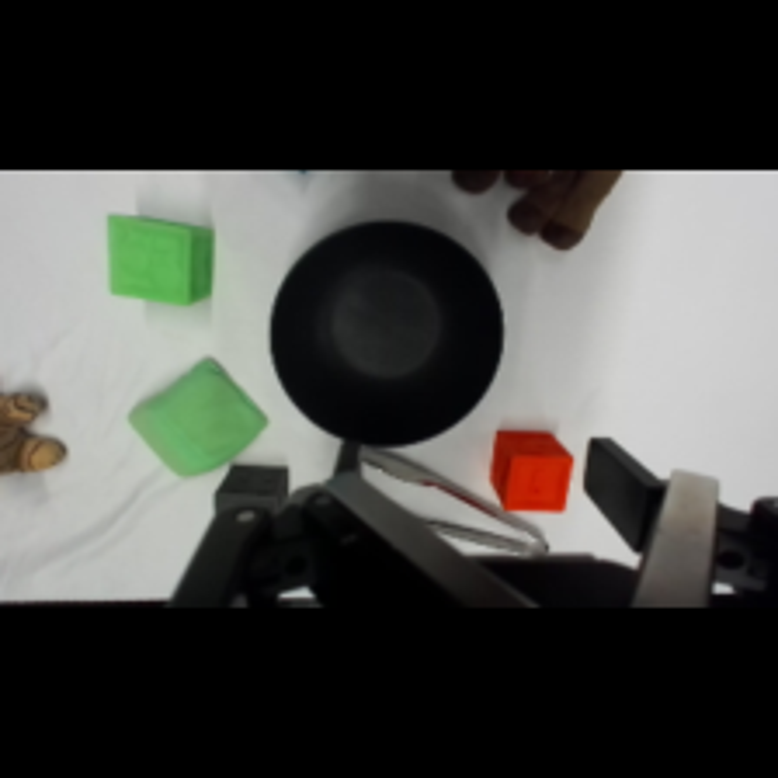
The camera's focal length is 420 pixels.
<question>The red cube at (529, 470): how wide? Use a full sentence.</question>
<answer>In reality, the red cube at (529, 470) is 6.4 centimetres wide.</answer>
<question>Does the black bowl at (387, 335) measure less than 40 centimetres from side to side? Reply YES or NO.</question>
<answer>YES.</answer>
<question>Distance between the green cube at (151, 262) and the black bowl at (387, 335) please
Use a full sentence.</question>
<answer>Measured in 3D, the distance from the green cube at (151, 262) to the black bowl at (387, 335) is 18.9 centimetres.</answer>
